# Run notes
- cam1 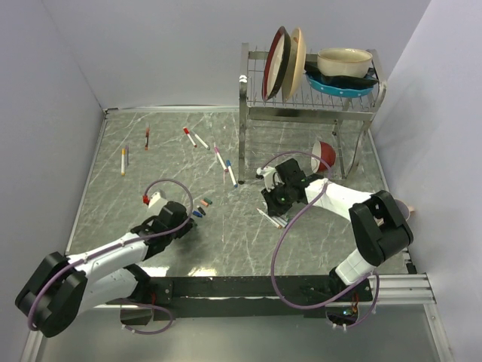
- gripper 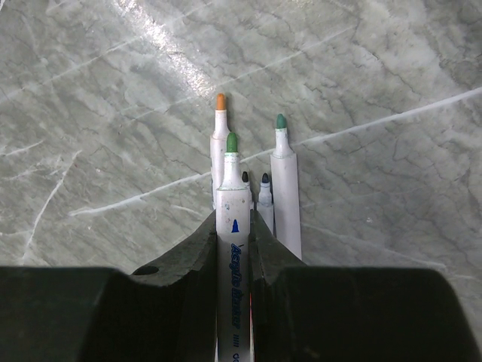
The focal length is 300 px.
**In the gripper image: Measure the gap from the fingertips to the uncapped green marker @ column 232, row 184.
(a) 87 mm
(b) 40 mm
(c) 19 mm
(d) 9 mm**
b

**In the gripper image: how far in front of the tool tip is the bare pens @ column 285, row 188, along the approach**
9 mm.

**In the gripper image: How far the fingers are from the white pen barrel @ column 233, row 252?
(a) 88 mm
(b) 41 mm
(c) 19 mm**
b

